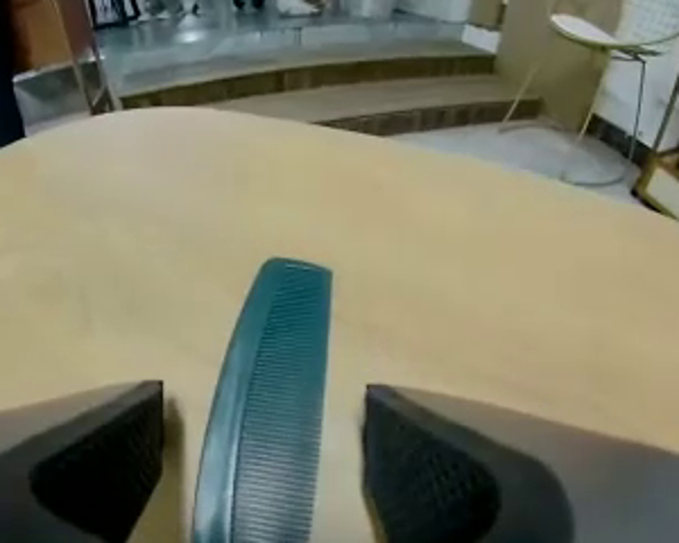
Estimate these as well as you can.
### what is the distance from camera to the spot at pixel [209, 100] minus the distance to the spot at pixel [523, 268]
97.0 centimetres

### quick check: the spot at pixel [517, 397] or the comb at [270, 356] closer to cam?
the comb at [270, 356]

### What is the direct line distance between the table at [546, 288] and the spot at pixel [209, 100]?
131.5 centimetres

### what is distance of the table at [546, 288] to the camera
16.4 centimetres

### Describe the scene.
A teal comb lies on a light wooden table with a curved edge, between the two dark fingers of a gripper. Behind the table are curved steps leading up to a raised, shiny floor. A light-topped piece of furniture with thin metal legs stands on the right.

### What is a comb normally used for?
It is used for untangling and styling hair.

